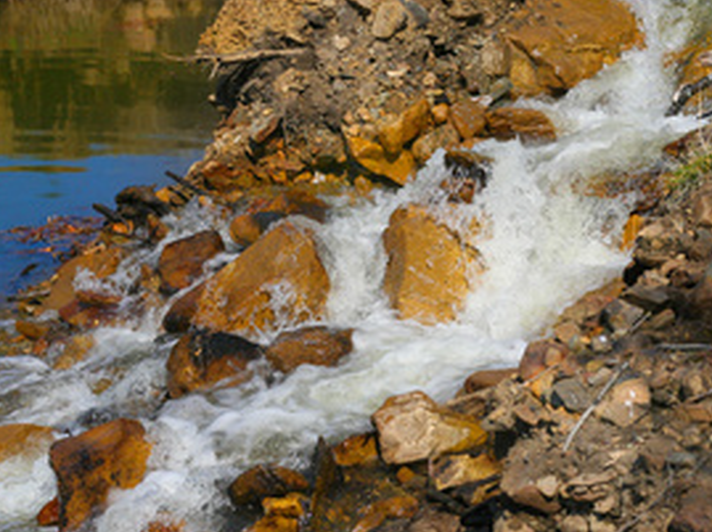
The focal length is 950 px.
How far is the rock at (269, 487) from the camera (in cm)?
453.9
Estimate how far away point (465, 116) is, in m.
7.57
